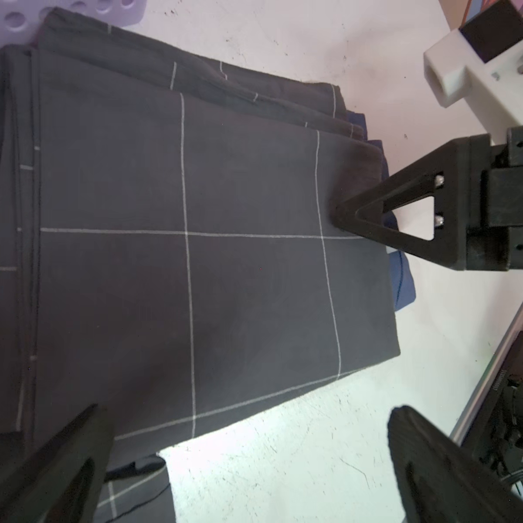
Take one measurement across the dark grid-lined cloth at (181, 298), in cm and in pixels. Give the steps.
Real size ≈ 19.8 cm
Edges: (170, 46), (188, 438)
Size in the image = sqrt((188 - 170)^2 + (438 - 46)^2) = 392 px
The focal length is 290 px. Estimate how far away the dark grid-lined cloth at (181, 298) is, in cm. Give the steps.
Depth = focal length * real size / size in the image = 290 * 19.8 / 392 = 14.6 cm
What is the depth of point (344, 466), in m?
0.21
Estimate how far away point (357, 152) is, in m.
0.23
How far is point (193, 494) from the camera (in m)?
0.16
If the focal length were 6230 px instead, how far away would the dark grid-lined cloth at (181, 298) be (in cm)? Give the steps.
Depth = focal length * real size / size in the image = 6230 * 19.8 / 392 = 314.7 cm
